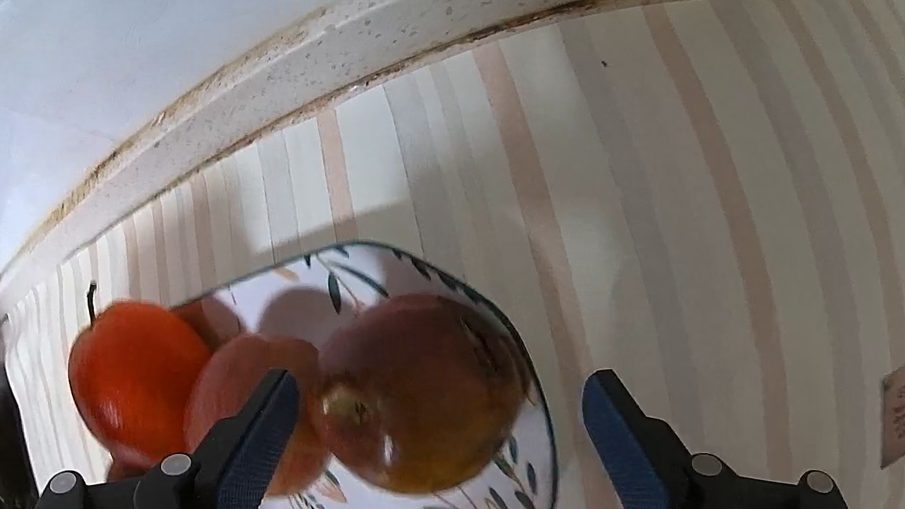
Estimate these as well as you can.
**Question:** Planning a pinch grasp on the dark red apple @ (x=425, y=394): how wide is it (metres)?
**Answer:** approx. 0.060 m

